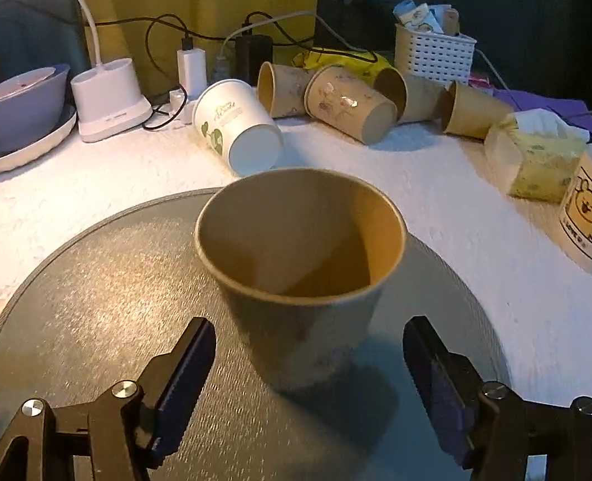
### is the point at <341, 236> nearer to camera compared to the white worktop near <453, 177>
Yes.

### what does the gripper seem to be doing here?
picking up or placing a cup

### How far does the camera sit from the round grey mat near <90, 312>?
About 17.9 centimeters.

### Compute the depth of the brown paper cup near <299, 278> in camera coordinates.
About 16.5 centimeters.

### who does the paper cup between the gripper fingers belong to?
can't tell from the photo

### Q: distance between the round grey mat near <90, 312> and the brown paper cup near <299, 278>?
About 13.0 centimeters.

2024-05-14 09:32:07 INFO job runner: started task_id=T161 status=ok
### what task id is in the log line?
T161

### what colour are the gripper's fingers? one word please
black

